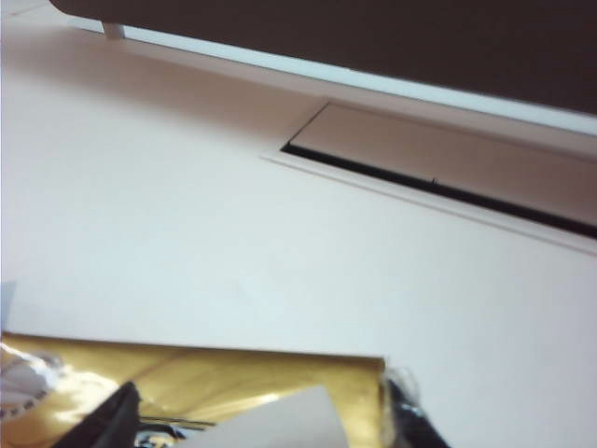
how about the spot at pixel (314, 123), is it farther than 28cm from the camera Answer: yes
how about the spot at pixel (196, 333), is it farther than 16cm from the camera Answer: yes
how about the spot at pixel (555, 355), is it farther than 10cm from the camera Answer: yes
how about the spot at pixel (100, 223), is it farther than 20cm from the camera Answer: yes
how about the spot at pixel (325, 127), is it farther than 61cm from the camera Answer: no
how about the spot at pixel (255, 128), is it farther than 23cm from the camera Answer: yes
